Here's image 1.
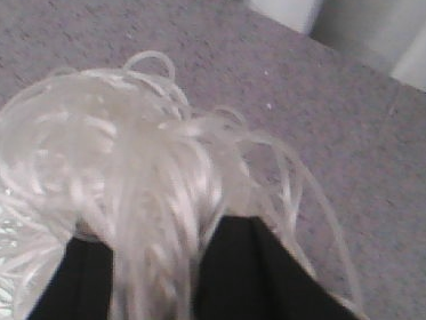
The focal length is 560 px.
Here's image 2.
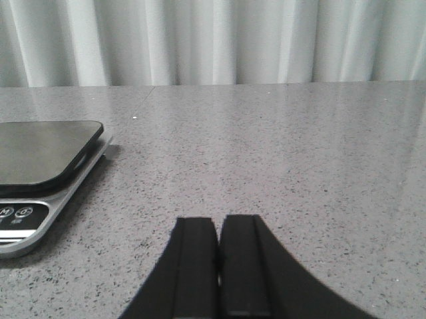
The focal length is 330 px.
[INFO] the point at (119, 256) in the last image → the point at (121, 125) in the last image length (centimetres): 27.6
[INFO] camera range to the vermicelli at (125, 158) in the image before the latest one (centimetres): 11.8
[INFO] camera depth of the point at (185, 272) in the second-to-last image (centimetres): 9.9
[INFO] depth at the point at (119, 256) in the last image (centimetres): 24.0
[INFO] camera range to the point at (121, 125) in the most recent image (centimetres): 48.3
